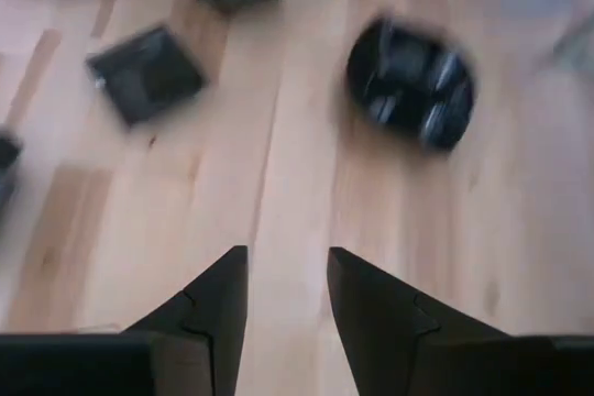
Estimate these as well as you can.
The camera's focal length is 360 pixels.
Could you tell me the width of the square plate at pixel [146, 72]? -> 6.0 cm
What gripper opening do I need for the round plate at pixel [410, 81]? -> 8.4 cm
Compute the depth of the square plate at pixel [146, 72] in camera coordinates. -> 24.3 cm
